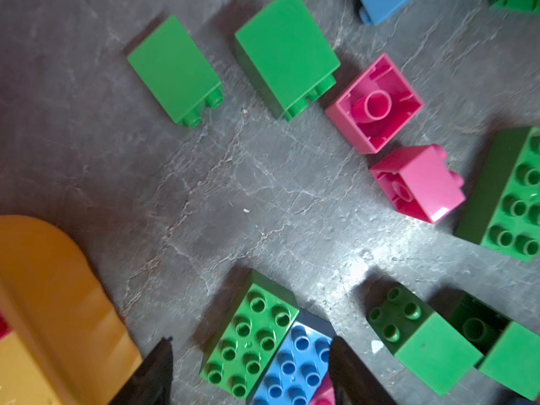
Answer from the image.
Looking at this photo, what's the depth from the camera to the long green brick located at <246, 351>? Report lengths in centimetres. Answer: 15.1cm
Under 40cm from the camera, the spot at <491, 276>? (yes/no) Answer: yes
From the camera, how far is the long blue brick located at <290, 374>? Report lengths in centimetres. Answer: 15.0cm
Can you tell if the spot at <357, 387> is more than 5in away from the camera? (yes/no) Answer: no
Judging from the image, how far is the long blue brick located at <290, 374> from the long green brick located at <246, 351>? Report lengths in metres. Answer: 0.028m
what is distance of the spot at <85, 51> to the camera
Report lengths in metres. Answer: 0.136m
